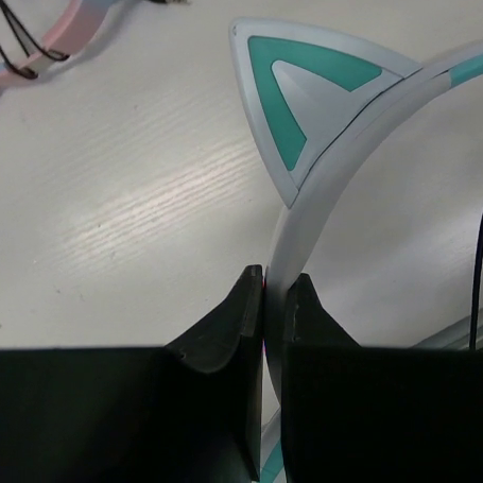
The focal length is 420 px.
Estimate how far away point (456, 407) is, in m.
0.03
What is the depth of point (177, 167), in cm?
30.3
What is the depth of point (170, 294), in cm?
31.6
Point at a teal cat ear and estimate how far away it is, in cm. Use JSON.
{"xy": [309, 79], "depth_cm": 11.4}
